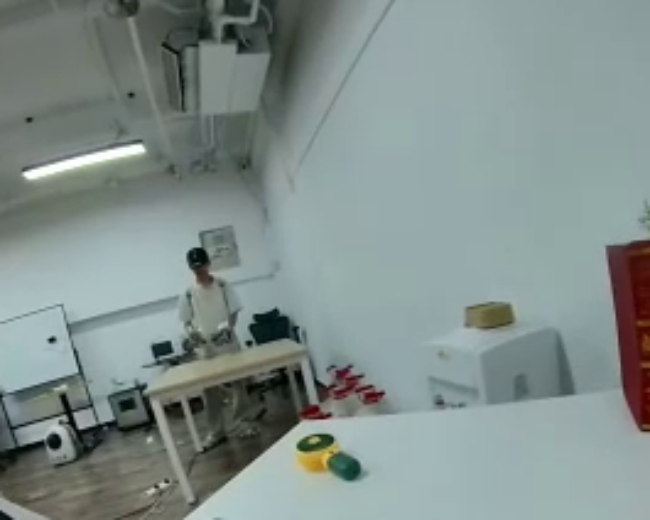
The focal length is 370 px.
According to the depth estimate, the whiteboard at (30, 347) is 411 cm from the camera.
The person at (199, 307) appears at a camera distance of 312 cm.
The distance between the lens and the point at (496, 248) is 111 cm.
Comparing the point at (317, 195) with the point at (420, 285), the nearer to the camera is the point at (420, 285).
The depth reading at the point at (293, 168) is 340 cm.
